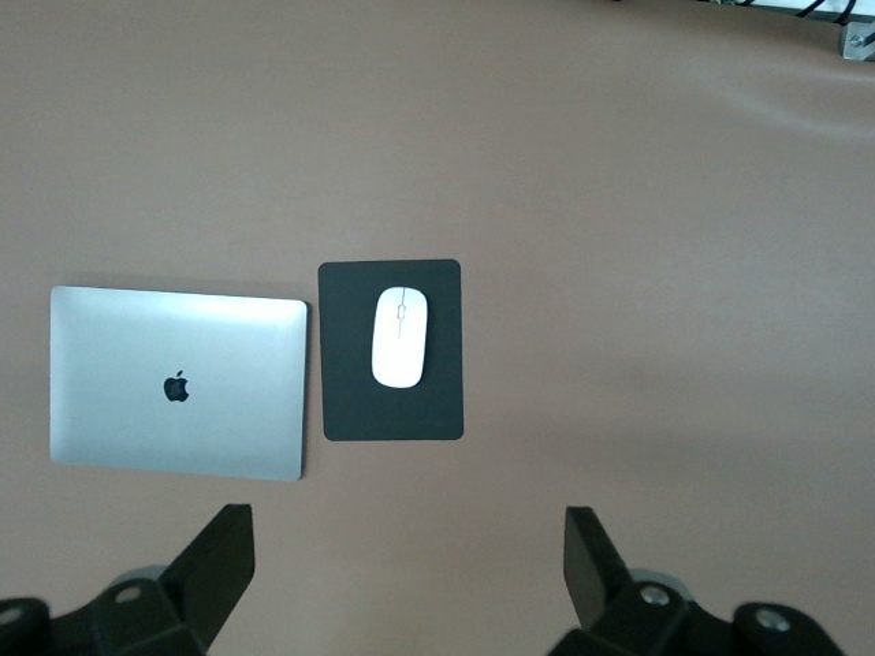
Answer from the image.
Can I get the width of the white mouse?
My estimate is 5.8 centimeters.

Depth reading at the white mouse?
59.5 centimeters or so.

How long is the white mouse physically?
It's about 11.3 centimeters long.

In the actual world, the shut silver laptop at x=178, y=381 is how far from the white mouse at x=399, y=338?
Looks like 26.6 centimeters.

